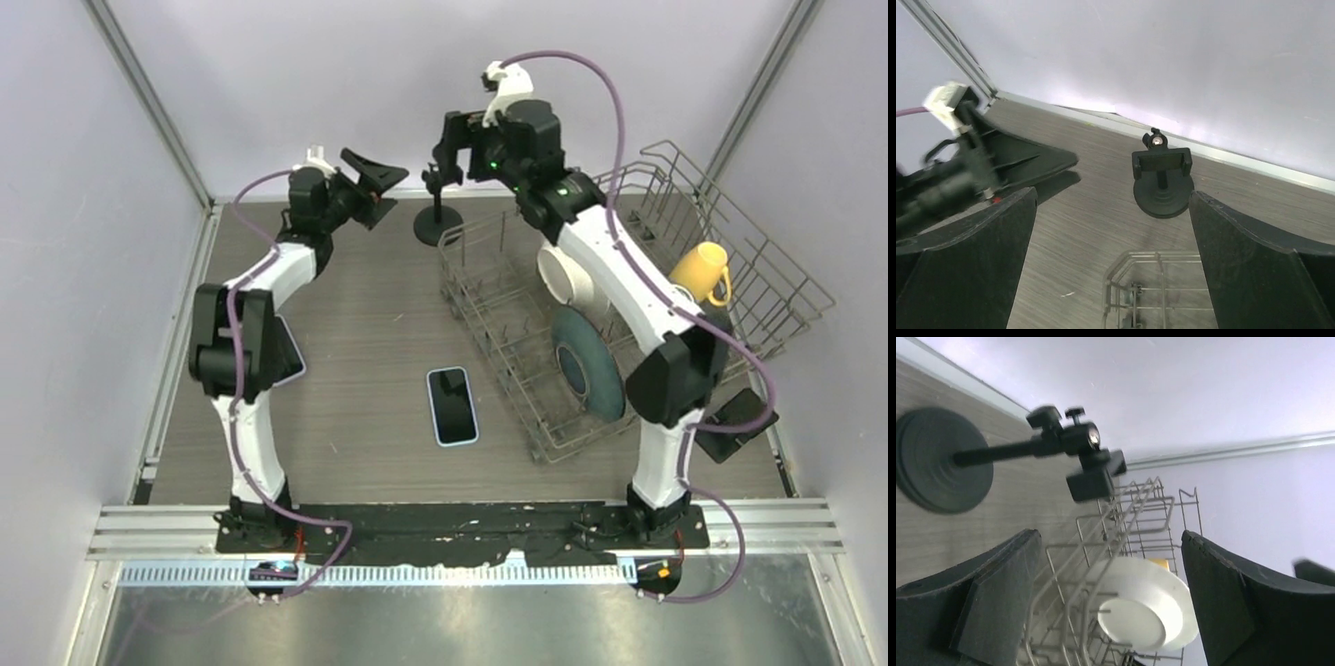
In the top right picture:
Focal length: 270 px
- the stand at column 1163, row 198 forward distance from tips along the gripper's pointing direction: 0.18 m
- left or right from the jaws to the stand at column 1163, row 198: right
